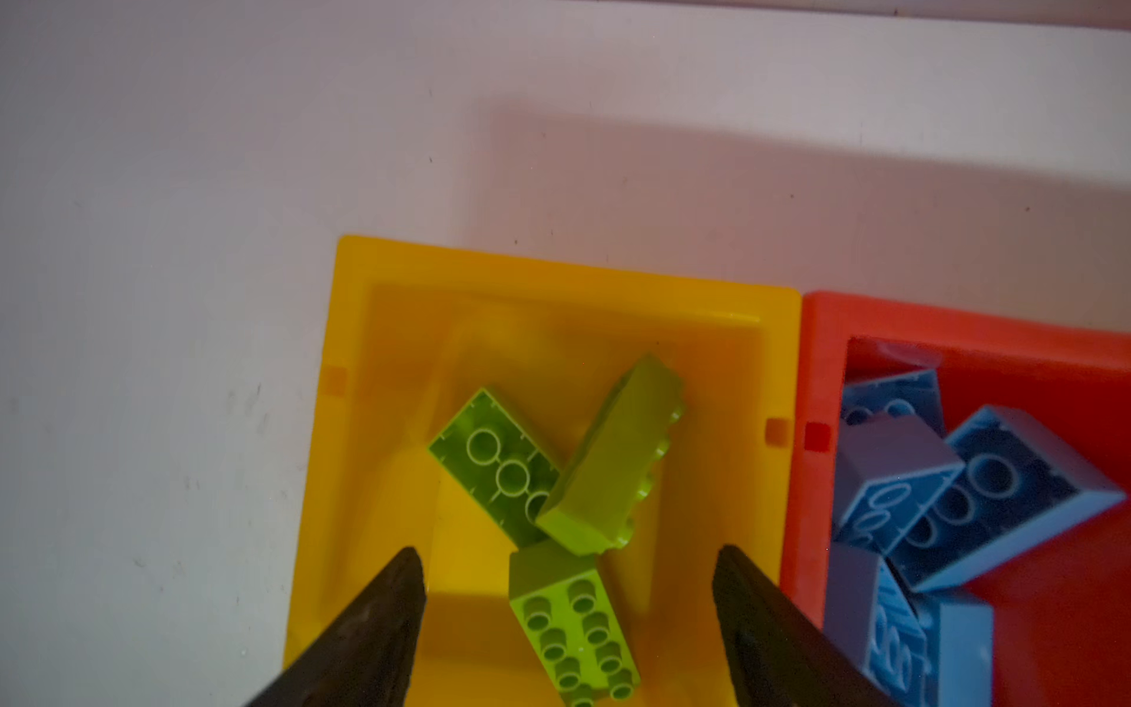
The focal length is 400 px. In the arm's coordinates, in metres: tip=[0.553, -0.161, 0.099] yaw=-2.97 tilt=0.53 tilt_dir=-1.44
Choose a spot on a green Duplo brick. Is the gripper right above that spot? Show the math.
Green Duplo brick: at (489, 450)
Going straight down, the gripper lands at: (563, 530)
Gap right in the image: about -0.028 m
Gap up in the image: about 0.017 m
Image right, in the arm's axes = (cos(yaw), sin(yaw)) = (cos(-2.97), sin(-2.97)) = (-0.985, -0.171)
Image up, in the arm's axes = (-sin(yaw), cos(yaw)) = (0.171, -0.985)
Move = gap right * image right + gap up * image up = -0.028 * (-0.985, -0.171) + 0.017 * (0.171, -0.985) = (0.030, -0.012) m
Goal = tip + move = (0.553, -0.161) + (0.030, -0.012) = (0.583, -0.173) m
Length of the move = sqrt(0.030^2 + (-0.012)^2) = 0.032 m
Lined up (within 0.02 m)? 0.032 >= 0.02, so no
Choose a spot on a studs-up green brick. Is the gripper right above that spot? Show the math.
Studs-up green brick: at (559, 600)
Going straight down, the gripper lands at: (563, 530)
Gap right in the image: about -0.001 m
Gap up in the image: about -0.026 m
Image right, in the arm's axes = (cos(yaw), sin(yaw)) = (cos(-2.97), sin(-2.97)) = (-0.985, -0.171)
Image up, in the arm's axes = (-sin(yaw), cos(yaw)) = (0.171, -0.985)
Move = gap right * image right + gap up * image up = -0.001 * (-0.985, -0.171) + (-0.026) * (0.171, -0.985) = (-0.003, 0.026) m
Goal = tip + move = (0.553, -0.161) + (-0.003, 0.026) = (0.550, -0.135) m
Length of the move = sqrt((-0.003)^2 + 0.026^2) = 0.026 m
Lined up (within 0.02 m)? 0.026 >= 0.02, so no
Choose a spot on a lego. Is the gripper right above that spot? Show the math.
Lego: at (956, 617)
Going straight down, the gripper lands at: (563, 530)
Gap right in the image: about 0.142 m
Gap up in the image: about -0.039 m
Image right, in the arm's axes = (cos(yaw), sin(yaw)) = (cos(-2.97), sin(-2.97)) = (-0.985, -0.171)
Image up, in the arm's axes = (-sin(yaw), cos(yaw)) = (0.171, -0.985)
Move = gap right * image right + gap up * image up = 0.142 * (-0.985, -0.171) + (-0.039) * (0.171, -0.985) = (-0.147, 0.014) m
Goal = tip + move = (0.553, -0.161) + (-0.147, 0.014) = (0.406, -0.147) m
Length of the move = sqrt((-0.147)^2 + 0.014^2) = 0.148 m
Lined up (within 0.02 m)? 0.148 >= 0.02, so no
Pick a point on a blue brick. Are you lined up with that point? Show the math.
Blue brick: at (1031, 489)
Going straight down, the gripper lands at: (563, 530)
Gap right in the image: about 0.145 m
Gap up in the image: about 0.010 m
Image right, in the arm's axes = (cos(yaw), sin(yaw)) = (cos(-2.97), sin(-2.97)) = (-0.985, -0.171)
Image up, in the arm's axes = (-sin(yaw), cos(yaw)) = (0.171, -0.985)
Move = gap right * image right + gap up * image up = 0.145 * (-0.985, -0.171) + 0.010 * (0.171, -0.985) = (-0.141, -0.035) m
Goal = tip + move = (0.553, -0.161) + (-0.141, -0.035) = (0.412, -0.196) m
Length of the move = sqrt((-0.141)^2 + (-0.035)^2) = 0.145 m
Lined up (within 0.02 m)? 0.145 >= 0.02, so no
